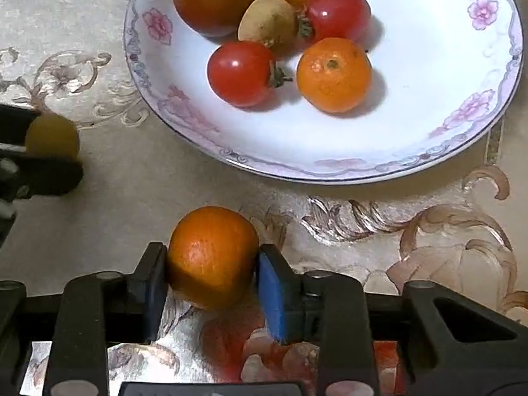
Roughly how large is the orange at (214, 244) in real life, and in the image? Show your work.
True size ≈ 2.9 cm
Opposite edges: (199, 306), (223, 208)
Size in the image = √((223 - 199)² + (306 - 208)²) = 101 px
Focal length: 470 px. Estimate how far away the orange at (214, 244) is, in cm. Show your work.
Depth = focal length · true size / size in the image = 470 · 2.9 / 101 = 13.5 cm
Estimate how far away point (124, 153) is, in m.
0.210
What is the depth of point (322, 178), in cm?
15.1
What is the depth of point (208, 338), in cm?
16.3
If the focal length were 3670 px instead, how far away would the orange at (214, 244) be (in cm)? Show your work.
Depth = focal length · true size / size in the image = 3670 · 2.9 / 101 = 105.4 cm
